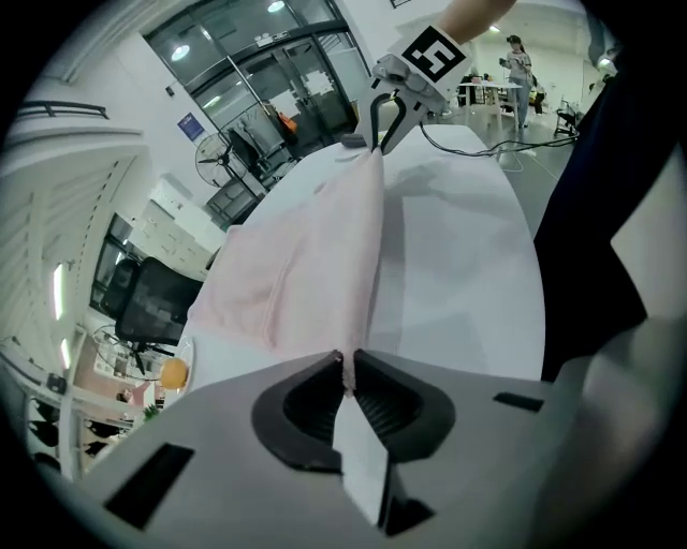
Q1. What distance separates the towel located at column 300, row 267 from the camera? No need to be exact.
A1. 251 millimetres

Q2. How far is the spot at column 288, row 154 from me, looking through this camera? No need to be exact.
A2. 2795 millimetres

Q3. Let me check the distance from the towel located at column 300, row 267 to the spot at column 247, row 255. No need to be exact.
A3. 192 millimetres

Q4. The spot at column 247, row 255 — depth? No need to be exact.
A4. 351 millimetres

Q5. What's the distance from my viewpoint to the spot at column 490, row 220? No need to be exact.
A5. 163 millimetres

